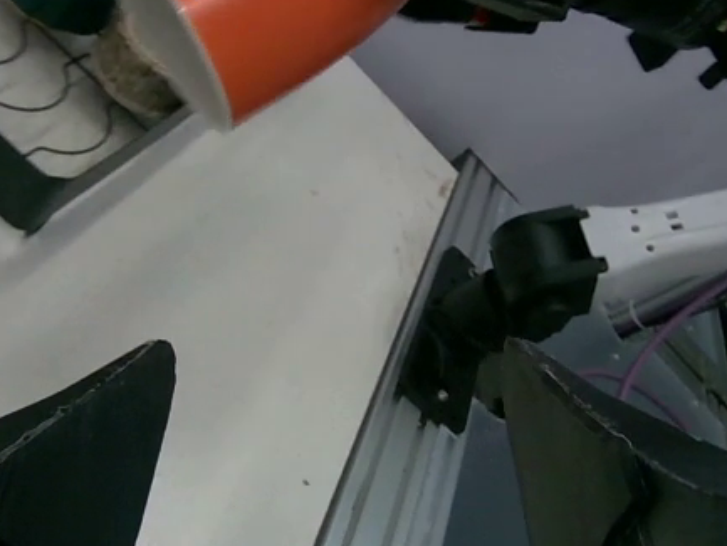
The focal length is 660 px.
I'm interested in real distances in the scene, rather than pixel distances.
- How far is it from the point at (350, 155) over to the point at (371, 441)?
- ~0.287 metres
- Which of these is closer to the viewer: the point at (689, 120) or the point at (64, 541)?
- The point at (64, 541)
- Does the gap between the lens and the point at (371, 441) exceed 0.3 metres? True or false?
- True
